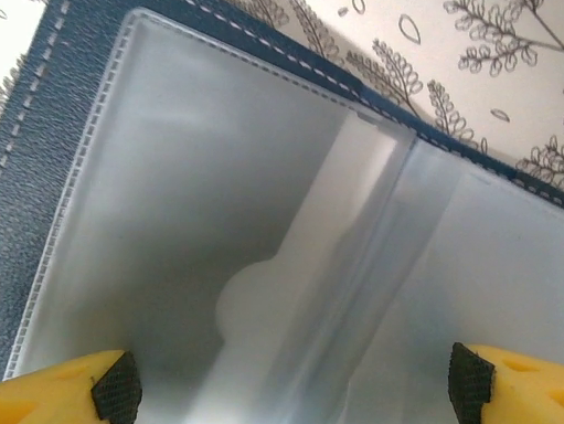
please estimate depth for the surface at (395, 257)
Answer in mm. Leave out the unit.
100
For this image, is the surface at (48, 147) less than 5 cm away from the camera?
No.
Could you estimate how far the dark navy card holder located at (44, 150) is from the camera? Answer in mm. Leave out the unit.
98
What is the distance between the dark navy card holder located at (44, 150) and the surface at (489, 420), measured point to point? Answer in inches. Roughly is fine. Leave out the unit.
4
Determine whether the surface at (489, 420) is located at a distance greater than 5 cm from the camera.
Yes.
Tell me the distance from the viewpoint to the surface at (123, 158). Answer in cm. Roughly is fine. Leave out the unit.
10
